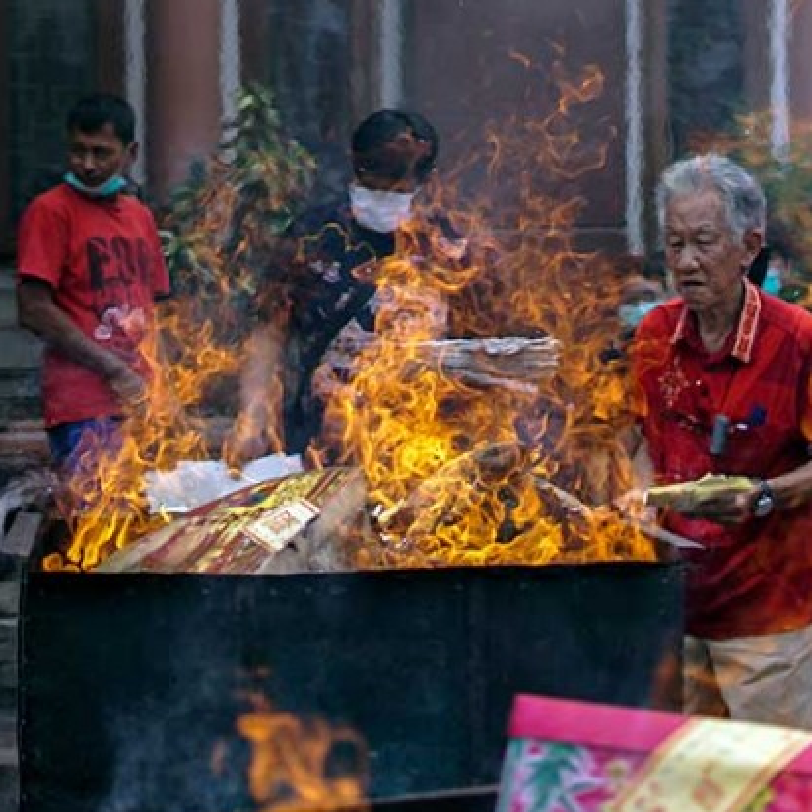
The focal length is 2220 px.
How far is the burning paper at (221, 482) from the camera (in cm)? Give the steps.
Opposite edges: (149, 510), (298, 456)
Physical span: about 37.5 cm
Apparent span = sqrt((298 - 149)^2 + (510 - 456)^2) = 158 px
Depth = focal length * physical span / apparent span = 2220 * 37.5 / 158 = 526.9 cm
